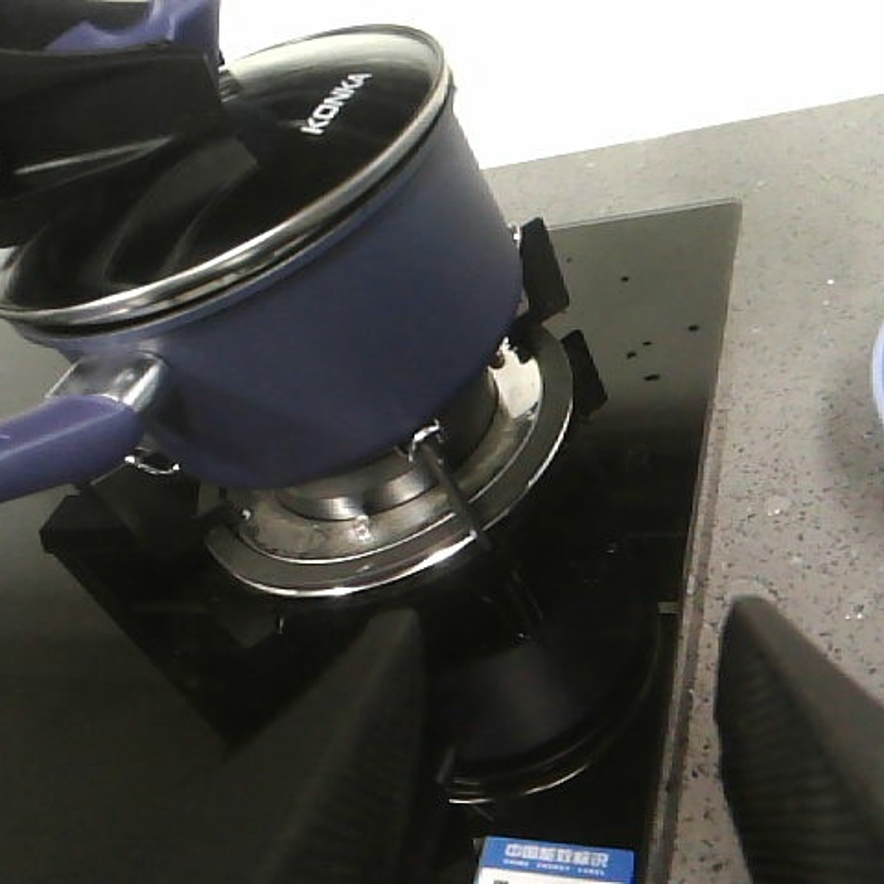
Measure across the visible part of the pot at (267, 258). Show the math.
True span ≈ 16.1 cm
Edge pixels: (232, 65), (256, 487)
Span in pixels = sqrt((256 - 232)^2 + (487 - 65)^2) = 423 px
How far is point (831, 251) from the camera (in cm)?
44.3
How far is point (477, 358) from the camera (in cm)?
32.6
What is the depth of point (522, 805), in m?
0.273
